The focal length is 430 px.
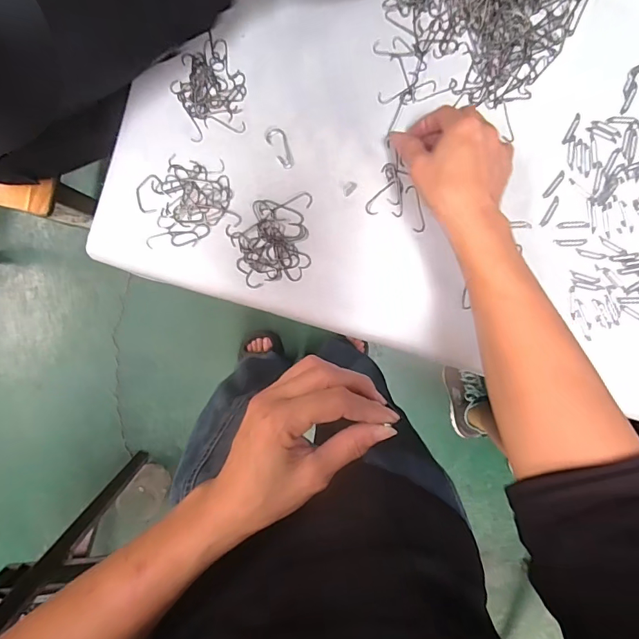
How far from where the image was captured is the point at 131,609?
0.249 m

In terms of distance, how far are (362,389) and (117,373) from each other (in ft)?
3.503

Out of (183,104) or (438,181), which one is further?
(183,104)

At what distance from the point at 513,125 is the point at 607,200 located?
121mm

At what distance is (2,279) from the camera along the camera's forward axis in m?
1.137

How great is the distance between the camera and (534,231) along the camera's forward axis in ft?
1.425

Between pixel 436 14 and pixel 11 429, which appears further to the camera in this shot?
pixel 11 429

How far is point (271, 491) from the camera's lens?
10.05 inches

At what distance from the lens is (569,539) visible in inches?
9.95

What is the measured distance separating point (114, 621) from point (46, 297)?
3.658 feet

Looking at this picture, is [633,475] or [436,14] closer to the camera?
[633,475]

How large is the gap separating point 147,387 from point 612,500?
113.7 cm

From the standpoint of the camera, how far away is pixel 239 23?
0.398m

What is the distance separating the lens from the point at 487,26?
41.0cm

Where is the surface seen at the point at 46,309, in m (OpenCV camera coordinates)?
(-0.735, -0.027, 1.157)

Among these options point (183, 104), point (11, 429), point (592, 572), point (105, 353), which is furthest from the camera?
point (11, 429)

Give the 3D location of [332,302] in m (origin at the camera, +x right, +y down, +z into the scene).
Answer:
(0.012, -0.017, 0.427)

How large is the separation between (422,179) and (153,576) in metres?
0.329

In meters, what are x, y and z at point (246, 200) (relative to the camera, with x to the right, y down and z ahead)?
(-0.070, -0.113, 0.412)

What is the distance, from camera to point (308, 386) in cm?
27.0

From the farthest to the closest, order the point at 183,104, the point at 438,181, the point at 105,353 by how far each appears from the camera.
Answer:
the point at 105,353, the point at 183,104, the point at 438,181

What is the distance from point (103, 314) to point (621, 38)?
3.845 feet

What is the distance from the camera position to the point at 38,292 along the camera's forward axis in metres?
1.149
